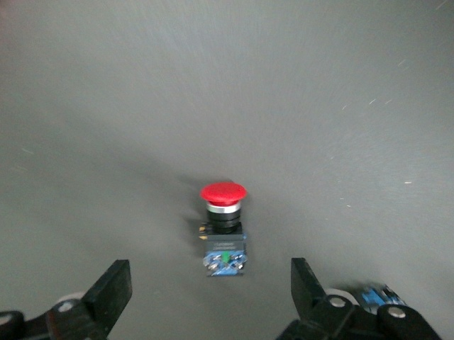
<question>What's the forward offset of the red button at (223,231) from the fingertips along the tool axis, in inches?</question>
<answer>2.7</answer>
